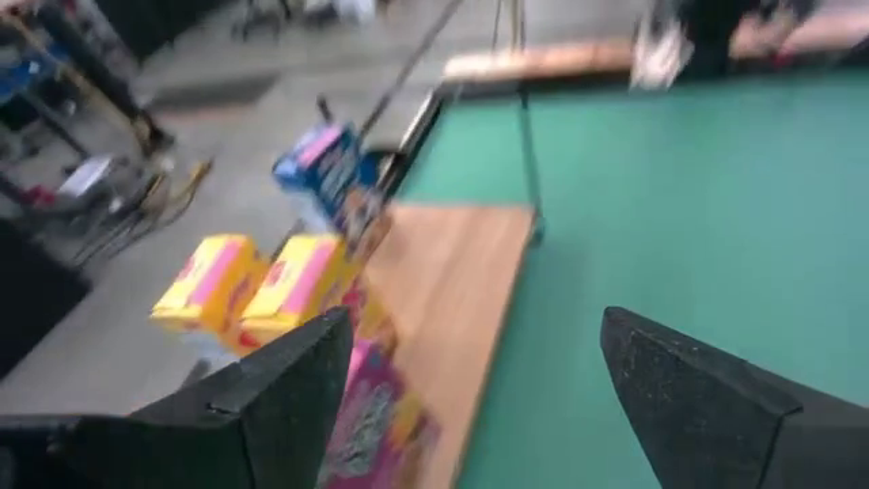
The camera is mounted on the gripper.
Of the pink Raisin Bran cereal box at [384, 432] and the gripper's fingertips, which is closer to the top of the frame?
the gripper's fingertips
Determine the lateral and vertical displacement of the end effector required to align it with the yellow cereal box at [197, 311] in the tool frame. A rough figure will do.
16 cm left / 8 cm down
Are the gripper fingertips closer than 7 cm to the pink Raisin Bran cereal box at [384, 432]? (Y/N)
N
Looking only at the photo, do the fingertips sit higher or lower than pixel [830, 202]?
lower
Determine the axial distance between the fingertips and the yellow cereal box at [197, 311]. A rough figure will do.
15 cm
